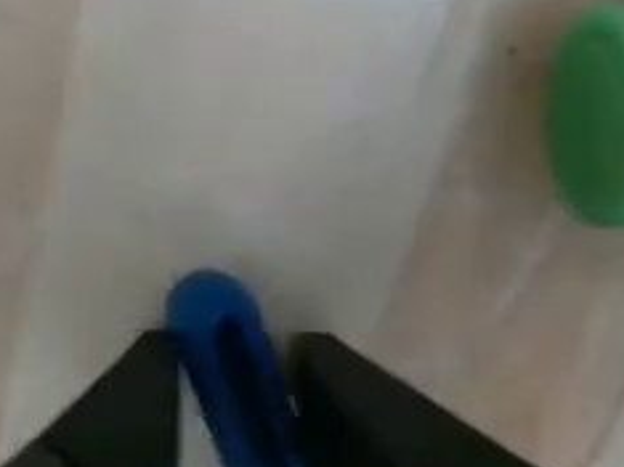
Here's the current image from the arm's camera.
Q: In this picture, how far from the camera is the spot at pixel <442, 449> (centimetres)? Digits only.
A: 7.6
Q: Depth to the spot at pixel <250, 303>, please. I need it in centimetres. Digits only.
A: 9.6
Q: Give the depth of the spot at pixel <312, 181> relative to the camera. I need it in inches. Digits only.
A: 3.6
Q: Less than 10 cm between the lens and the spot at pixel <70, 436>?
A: Yes.
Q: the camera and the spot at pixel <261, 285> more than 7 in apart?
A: No.
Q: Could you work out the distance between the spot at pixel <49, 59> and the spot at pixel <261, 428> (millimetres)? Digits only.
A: 46
